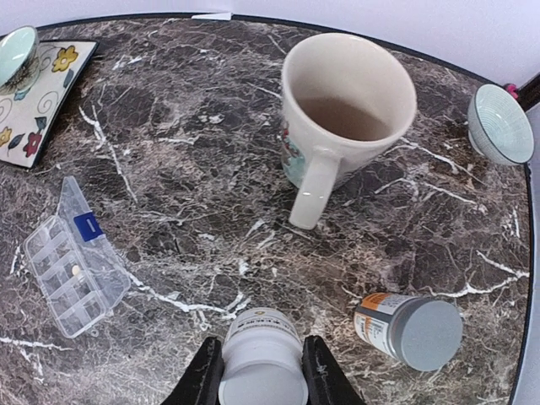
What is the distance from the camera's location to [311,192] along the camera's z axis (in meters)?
0.167

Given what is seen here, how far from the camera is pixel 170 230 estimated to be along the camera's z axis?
0.926 feet

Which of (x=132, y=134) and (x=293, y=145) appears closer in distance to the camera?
(x=293, y=145)

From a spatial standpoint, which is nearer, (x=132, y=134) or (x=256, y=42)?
(x=132, y=134)

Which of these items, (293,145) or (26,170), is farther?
(26,170)

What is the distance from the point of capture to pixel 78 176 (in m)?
0.295

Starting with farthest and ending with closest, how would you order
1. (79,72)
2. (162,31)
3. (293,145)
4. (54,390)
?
1. (162,31)
2. (79,72)
3. (54,390)
4. (293,145)

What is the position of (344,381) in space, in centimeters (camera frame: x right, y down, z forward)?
(2.1, 4.7, 6.4)

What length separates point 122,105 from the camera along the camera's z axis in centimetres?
31.7

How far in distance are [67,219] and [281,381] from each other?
0.307 metres

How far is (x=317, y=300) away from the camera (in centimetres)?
26.8

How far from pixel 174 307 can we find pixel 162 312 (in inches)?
0.55

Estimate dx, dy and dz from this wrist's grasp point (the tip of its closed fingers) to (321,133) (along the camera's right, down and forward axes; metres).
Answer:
(0.033, -0.091, 0.066)

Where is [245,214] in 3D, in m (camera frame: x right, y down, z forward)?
(-0.017, 0.012, 0.288)

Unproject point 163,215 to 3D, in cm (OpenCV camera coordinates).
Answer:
(-10.2, 1.3, 28.6)

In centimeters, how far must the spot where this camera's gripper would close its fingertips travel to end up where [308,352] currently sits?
1.9

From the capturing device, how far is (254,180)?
0.972 ft

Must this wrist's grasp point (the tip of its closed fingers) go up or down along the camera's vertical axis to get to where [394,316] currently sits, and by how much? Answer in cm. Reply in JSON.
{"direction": "down", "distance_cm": 3.0}

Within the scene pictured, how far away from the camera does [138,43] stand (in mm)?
343

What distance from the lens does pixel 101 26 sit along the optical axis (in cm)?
35.5

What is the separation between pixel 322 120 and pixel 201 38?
0.229 metres

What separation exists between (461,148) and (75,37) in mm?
601

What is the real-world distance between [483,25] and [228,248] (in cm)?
46.1

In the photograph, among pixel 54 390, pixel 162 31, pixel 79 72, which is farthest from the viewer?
pixel 162 31

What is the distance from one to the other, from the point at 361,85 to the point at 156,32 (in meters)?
0.315

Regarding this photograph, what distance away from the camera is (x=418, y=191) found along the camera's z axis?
297 millimetres

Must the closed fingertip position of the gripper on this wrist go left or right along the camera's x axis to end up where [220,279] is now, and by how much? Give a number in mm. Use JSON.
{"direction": "left", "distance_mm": 41}
